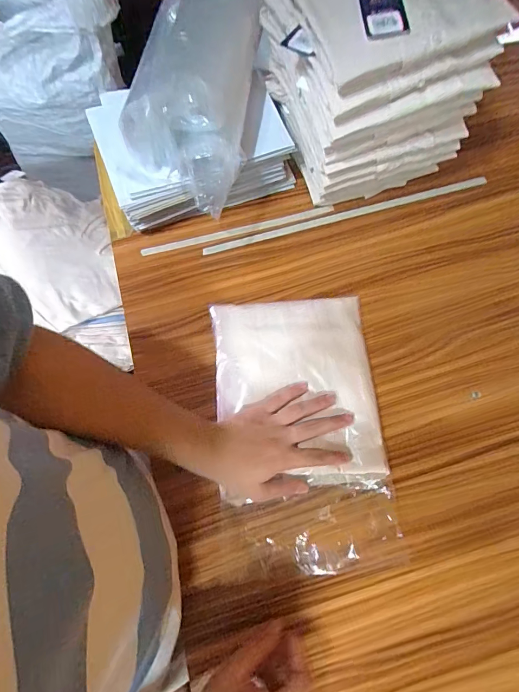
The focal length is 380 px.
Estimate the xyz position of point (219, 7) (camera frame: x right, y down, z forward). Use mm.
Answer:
(-56, -479, 531)

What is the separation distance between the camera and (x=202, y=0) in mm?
521

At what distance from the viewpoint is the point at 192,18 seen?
507 millimetres

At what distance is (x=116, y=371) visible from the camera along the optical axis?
1.343 feet

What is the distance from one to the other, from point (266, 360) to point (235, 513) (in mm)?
195

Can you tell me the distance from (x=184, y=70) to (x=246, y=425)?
0.445 m

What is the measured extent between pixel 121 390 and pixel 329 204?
433mm

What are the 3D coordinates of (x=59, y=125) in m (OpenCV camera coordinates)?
(-0.602, -0.665, 1.131)

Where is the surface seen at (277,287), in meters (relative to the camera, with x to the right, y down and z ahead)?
(0.028, -0.089, 0.573)

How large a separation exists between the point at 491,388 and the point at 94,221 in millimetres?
876

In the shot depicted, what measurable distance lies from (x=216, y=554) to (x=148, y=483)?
0.137 meters

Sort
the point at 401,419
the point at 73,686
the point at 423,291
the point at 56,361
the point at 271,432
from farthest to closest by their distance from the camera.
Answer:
1. the point at 423,291
2. the point at 401,419
3. the point at 271,432
4. the point at 56,361
5. the point at 73,686

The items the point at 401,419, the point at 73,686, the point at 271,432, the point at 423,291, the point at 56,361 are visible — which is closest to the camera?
the point at 73,686

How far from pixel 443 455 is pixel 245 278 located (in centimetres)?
36.9

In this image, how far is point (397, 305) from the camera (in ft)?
1.830

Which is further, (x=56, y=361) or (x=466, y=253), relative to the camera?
(x=466, y=253)

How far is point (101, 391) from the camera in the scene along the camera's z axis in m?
0.400

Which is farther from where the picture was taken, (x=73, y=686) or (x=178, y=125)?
(x=178, y=125)

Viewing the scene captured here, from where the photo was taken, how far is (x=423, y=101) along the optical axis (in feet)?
1.467

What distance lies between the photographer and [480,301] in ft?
1.817

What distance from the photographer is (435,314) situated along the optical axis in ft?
1.806

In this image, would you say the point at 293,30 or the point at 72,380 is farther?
the point at 293,30

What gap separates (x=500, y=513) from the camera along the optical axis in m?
0.459
